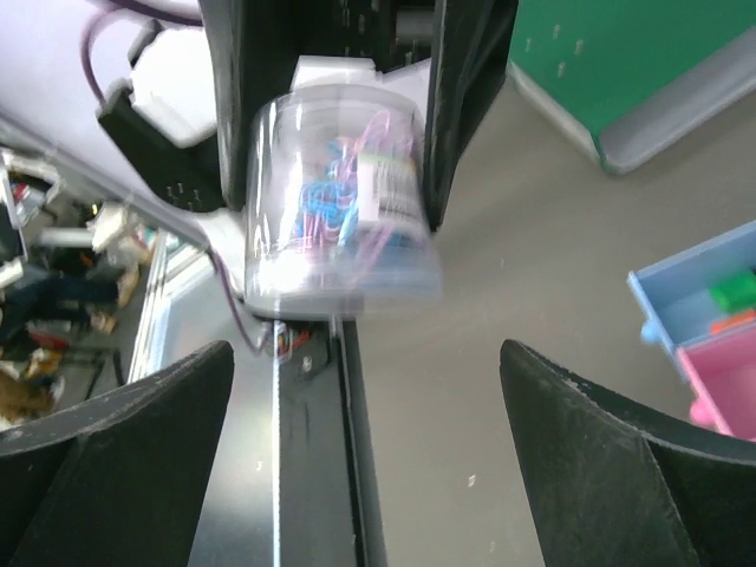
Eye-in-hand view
Is the gripper going to be short of the pink translucent tray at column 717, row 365 even after moving 15 cm in the direction it points?
no
Operator check: the pink translucent tray left or right of TCP?
right
